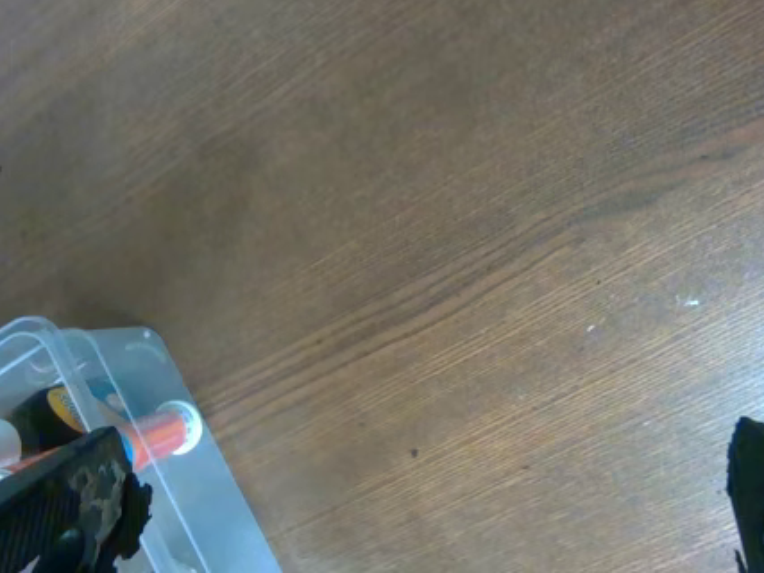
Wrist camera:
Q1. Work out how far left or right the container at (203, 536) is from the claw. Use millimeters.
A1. From here, 116 millimeters to the left.

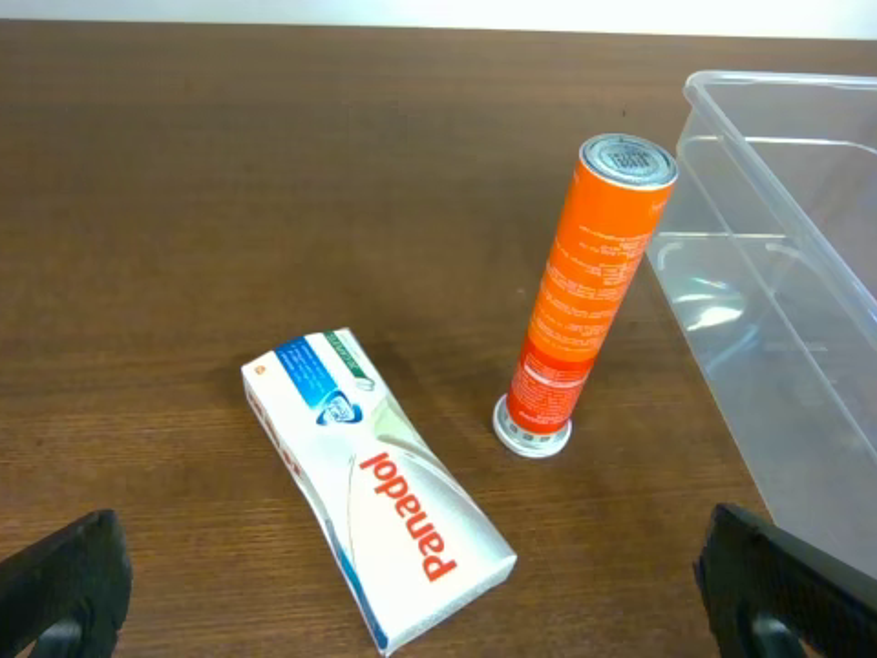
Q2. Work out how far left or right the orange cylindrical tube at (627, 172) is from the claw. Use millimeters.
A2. From here, 57 millimeters to the right.

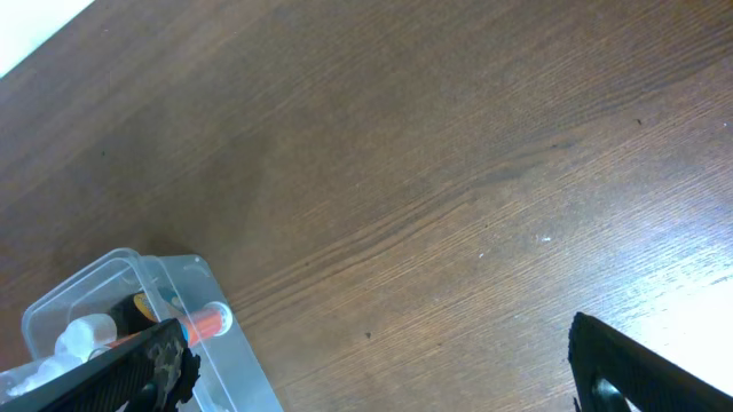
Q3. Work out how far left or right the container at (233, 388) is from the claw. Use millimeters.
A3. From here, 116 millimeters to the left.

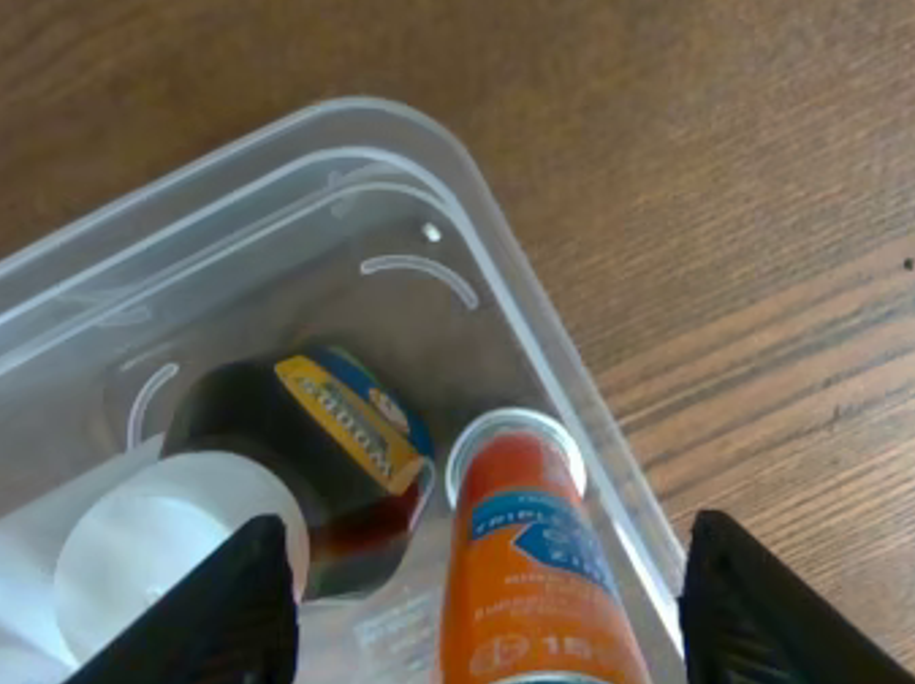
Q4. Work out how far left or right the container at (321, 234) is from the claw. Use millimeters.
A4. From here, 45 millimeters to the left.

